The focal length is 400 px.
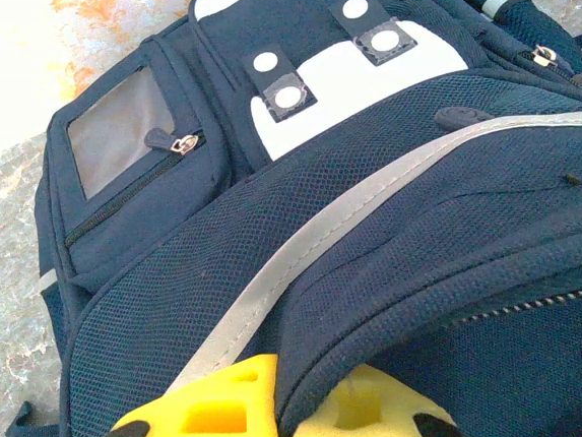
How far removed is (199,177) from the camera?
228 mm

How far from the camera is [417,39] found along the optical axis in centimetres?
21.3

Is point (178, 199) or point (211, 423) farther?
point (178, 199)

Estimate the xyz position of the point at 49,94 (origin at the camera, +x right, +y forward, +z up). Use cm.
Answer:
(-23.0, 37.5, 11.8)

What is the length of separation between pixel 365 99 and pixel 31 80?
1.051ft

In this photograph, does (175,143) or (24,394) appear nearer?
(175,143)

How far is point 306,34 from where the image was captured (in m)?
0.24

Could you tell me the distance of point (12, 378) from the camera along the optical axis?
30.6 centimetres

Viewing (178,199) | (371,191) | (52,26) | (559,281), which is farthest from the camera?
(52,26)

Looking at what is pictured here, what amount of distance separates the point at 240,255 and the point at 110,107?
210 mm

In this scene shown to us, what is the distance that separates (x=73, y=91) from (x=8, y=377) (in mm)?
259

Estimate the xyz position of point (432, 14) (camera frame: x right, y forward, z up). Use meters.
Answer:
(0.077, 0.217, 0.111)

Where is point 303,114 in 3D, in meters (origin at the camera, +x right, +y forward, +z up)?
(0.006, 0.212, 0.055)

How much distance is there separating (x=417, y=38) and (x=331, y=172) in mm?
126

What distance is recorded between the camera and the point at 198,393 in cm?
7.0

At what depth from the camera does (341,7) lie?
236 mm

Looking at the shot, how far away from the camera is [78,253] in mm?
232

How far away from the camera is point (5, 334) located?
322mm

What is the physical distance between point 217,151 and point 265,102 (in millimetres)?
39

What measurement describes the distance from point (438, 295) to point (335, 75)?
0.17m

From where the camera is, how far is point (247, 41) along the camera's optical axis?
248 millimetres

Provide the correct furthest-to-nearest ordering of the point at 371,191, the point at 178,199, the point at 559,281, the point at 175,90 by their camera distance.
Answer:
the point at 175,90
the point at 178,199
the point at 371,191
the point at 559,281

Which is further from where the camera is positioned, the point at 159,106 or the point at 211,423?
the point at 159,106
